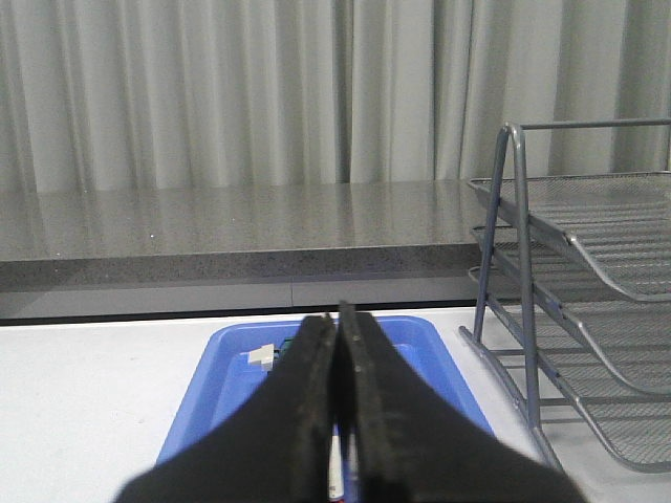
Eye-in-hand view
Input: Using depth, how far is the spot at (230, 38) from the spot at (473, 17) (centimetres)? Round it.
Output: roughly 56 cm
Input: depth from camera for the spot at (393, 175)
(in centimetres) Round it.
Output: roughly 127 cm
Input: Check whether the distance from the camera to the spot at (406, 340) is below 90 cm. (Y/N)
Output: Y
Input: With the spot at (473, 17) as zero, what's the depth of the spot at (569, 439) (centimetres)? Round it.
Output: roughly -74 cm
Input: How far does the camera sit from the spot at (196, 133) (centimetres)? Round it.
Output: roughly 125 cm
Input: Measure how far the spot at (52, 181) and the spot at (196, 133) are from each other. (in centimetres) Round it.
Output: roughly 37 cm
